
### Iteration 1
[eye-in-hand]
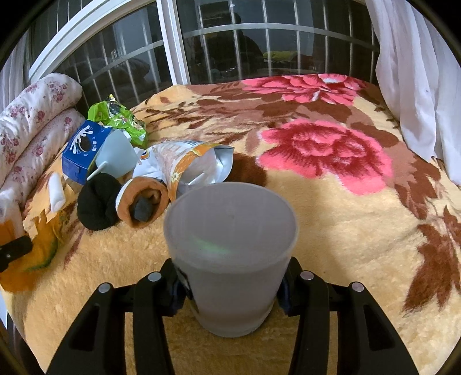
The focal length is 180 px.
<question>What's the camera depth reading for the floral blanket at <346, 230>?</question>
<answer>12.6 centimetres</answer>
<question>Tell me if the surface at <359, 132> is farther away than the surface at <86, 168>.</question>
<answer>yes</answer>

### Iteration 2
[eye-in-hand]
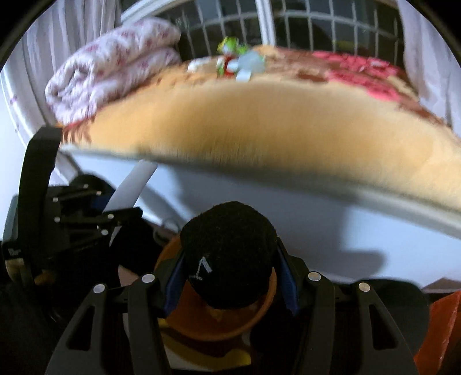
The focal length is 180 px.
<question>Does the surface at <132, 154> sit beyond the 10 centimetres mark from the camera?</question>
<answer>yes</answer>
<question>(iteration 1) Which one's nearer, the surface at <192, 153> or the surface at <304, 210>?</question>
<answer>the surface at <192, 153></answer>
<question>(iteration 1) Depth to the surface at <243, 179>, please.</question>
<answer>18.6 centimetres</answer>
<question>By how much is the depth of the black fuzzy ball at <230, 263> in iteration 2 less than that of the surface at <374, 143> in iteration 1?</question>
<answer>11.8 centimetres</answer>
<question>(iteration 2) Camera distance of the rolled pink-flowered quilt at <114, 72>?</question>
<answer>40.0 centimetres</answer>
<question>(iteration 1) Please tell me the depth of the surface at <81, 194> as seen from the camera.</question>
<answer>14.1 centimetres</answer>
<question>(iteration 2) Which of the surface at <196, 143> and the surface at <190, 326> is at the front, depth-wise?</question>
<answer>the surface at <196, 143></answer>
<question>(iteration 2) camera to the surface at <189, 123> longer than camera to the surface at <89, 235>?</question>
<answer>yes</answer>
